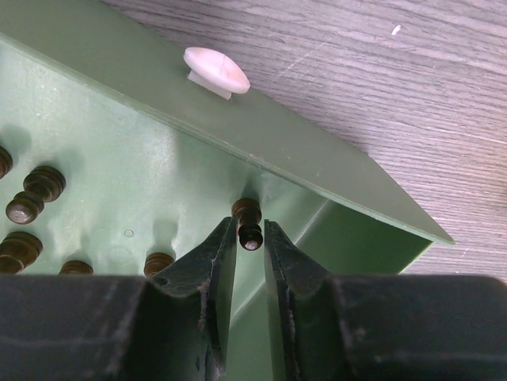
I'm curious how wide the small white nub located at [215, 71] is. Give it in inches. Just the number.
0.4
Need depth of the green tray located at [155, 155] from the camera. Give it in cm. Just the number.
14.3
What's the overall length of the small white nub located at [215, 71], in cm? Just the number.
2.1
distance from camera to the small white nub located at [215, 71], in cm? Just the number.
8.9
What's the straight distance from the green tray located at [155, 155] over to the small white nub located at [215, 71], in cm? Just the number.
6.6
